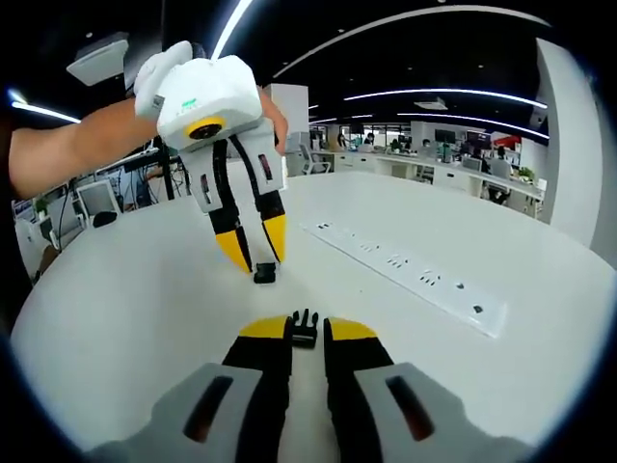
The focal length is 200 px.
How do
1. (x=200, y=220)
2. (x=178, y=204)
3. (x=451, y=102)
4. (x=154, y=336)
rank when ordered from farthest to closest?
(x=451, y=102)
(x=178, y=204)
(x=200, y=220)
(x=154, y=336)

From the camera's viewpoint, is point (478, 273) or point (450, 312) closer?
point (450, 312)

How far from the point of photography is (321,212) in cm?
36.4

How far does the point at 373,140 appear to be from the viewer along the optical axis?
4.48 metres

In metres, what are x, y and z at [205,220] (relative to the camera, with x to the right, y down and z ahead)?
(-0.195, -0.019, 0.353)

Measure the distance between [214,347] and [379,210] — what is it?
34.8cm

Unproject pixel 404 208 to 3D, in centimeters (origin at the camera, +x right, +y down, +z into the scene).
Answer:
(19.6, -4.4, 37.9)

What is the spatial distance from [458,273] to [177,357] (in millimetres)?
269

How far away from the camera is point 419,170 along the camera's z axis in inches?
106.59

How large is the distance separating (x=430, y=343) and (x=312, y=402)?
3.47 inches

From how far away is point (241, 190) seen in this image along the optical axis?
583 mm

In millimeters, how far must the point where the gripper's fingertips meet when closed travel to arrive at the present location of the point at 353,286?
56

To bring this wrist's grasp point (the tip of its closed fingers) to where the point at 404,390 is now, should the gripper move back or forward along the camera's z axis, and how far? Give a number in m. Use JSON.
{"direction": "back", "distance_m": 0.083}

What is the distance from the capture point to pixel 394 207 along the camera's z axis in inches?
15.20

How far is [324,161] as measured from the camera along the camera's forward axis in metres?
3.39

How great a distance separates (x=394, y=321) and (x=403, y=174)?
3.02m

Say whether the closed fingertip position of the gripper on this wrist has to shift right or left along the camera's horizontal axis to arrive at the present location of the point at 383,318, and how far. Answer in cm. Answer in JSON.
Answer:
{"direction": "right", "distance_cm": 4.6}

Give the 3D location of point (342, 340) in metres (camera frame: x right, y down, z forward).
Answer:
(0.016, 0.050, 0.081)

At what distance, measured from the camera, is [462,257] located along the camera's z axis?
201 mm

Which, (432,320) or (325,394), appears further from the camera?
(432,320)

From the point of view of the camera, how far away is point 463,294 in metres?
0.14

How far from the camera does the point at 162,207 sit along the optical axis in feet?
1.57

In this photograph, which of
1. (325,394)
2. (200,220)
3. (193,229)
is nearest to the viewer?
(325,394)

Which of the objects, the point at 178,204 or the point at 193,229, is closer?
the point at 193,229

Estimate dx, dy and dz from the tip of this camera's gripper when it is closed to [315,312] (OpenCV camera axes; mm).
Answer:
(-5, 8, 22)

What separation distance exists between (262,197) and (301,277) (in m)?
0.08

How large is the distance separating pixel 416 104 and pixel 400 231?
553.7 cm
